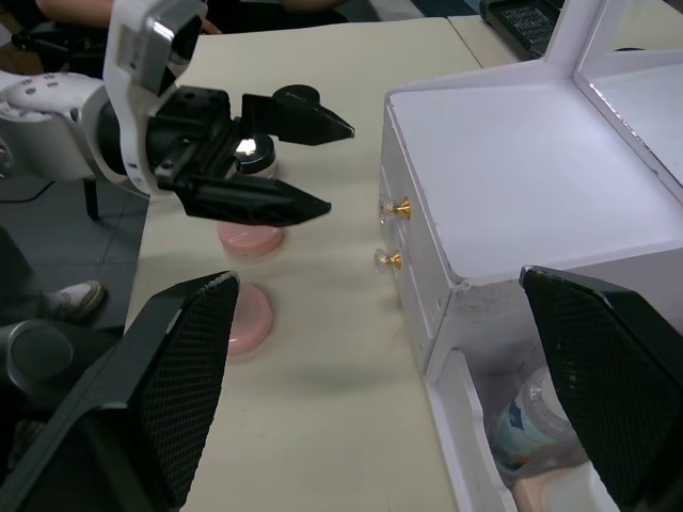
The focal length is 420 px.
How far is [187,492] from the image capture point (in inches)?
2.75

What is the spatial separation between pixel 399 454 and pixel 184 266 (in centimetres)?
21.3

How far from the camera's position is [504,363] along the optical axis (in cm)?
25.3

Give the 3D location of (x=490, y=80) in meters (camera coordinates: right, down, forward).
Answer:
(0.098, -0.113, 0.276)

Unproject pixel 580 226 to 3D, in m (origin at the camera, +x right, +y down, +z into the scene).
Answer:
(0.115, -0.012, 0.202)

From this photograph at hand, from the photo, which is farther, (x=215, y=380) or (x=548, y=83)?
(x=548, y=83)

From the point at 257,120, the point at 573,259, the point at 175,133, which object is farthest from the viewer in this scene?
the point at 257,120

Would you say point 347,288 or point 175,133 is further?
point 347,288

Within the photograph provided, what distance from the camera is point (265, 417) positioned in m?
0.263

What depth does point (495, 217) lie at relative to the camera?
0.208 m

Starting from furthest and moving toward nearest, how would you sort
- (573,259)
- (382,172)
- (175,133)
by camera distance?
(382,172) > (175,133) > (573,259)

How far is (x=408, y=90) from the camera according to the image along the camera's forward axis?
0.274 meters

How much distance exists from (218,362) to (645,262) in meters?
0.189

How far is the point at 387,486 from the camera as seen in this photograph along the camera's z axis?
23.9 cm

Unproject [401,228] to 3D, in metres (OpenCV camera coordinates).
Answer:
(0.039, -0.015, 0.277)

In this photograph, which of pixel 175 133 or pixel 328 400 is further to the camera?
pixel 328 400

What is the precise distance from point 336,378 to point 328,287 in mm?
73

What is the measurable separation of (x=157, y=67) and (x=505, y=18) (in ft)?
1.754

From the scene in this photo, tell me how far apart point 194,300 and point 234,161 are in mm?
198

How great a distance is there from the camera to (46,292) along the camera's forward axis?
1.156 meters

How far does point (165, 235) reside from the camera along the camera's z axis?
355mm

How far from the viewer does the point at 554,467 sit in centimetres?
18.2

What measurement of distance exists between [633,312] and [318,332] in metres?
0.245
